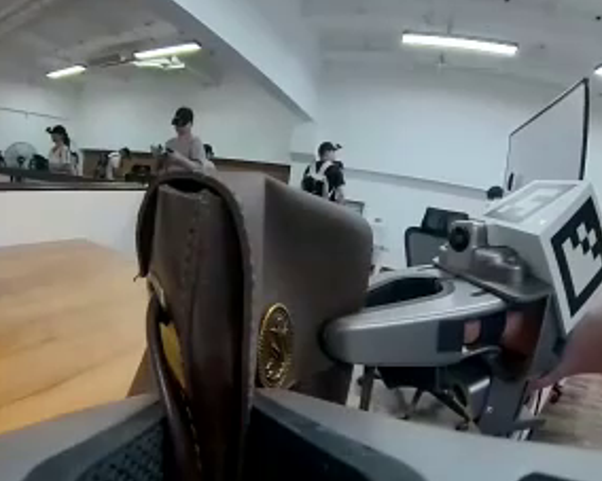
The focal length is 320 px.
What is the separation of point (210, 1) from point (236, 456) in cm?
260.7

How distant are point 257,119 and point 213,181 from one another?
5271mm

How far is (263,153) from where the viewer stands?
16.452 feet

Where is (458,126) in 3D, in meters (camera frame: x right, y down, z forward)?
(2.259, -1.547, 4.366)

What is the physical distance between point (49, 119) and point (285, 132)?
4.558 metres

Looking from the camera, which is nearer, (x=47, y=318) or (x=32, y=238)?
(x=47, y=318)

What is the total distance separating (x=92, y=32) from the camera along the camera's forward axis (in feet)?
12.931

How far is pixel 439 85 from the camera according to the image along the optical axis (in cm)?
434.0

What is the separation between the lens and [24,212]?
0.965m

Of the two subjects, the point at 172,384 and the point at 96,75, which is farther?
the point at 96,75

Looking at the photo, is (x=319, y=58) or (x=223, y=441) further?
(x=319, y=58)

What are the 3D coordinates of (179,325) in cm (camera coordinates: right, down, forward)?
(-3.6, 2.6, 9.0)

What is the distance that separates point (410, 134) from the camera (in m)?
4.515

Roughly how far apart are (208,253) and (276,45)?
3628 millimetres

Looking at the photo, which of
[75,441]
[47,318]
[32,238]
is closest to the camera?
[75,441]

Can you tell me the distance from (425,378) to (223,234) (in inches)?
7.53

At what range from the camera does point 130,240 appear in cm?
161.1

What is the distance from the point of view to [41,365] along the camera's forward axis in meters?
0.414

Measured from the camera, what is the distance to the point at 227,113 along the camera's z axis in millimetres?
5015

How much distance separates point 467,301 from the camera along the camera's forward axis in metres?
0.183

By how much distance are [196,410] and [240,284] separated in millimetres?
41

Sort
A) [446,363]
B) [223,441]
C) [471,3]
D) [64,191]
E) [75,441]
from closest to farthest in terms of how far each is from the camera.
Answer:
[75,441] < [223,441] < [446,363] < [64,191] < [471,3]

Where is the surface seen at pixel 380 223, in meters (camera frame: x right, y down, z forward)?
(1.139, -0.237, 4.704)
